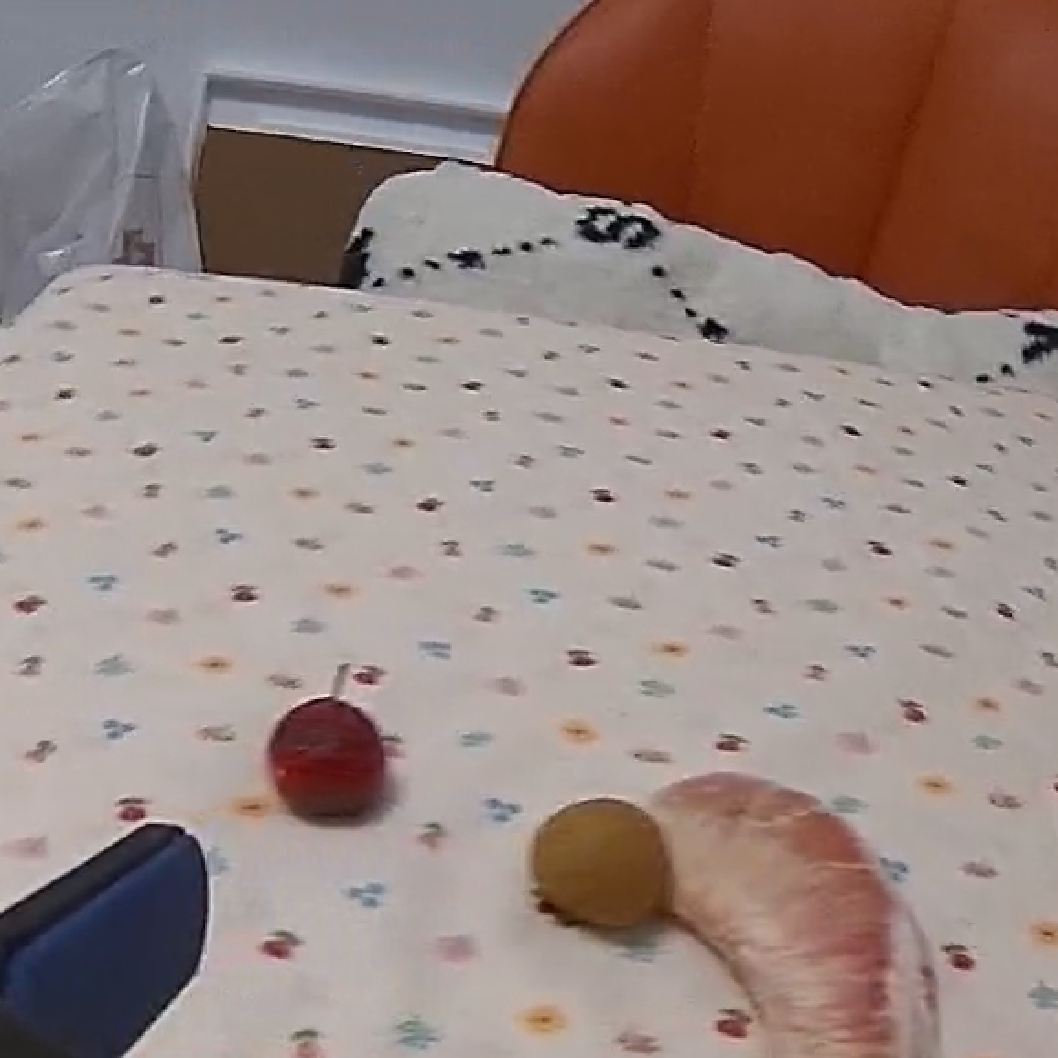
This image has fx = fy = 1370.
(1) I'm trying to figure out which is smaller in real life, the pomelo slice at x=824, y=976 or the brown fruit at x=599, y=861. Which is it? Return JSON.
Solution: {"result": "brown fruit"}
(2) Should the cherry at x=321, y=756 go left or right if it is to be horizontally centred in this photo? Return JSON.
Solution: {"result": "right"}
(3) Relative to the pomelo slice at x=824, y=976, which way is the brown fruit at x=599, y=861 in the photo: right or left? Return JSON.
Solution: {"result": "left"}
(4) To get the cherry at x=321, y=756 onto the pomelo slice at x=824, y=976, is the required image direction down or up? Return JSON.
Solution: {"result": "down"}
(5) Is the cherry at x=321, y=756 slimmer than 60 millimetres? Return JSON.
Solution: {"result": true}
